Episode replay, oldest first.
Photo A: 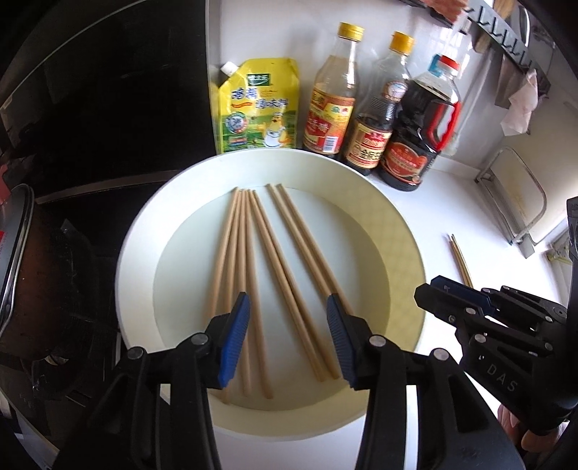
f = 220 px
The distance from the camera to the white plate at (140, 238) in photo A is 18 cm.
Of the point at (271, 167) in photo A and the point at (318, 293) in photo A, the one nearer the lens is the point at (318, 293) in photo A.
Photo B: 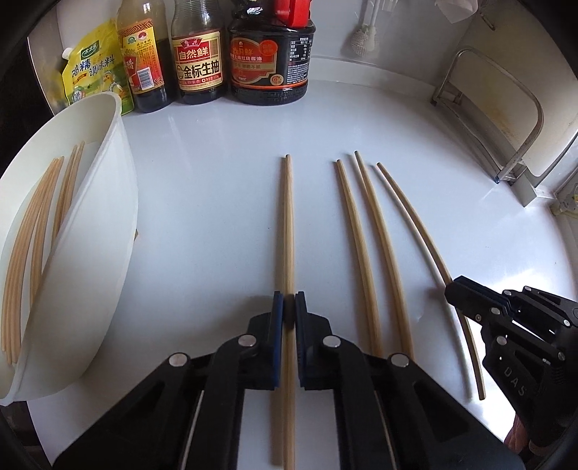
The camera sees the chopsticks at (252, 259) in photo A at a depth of 23 cm.
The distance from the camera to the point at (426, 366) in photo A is 6 cm.
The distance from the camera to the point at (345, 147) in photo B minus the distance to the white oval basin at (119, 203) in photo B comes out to 10 cm.
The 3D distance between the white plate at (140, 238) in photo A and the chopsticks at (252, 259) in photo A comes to 12 cm.
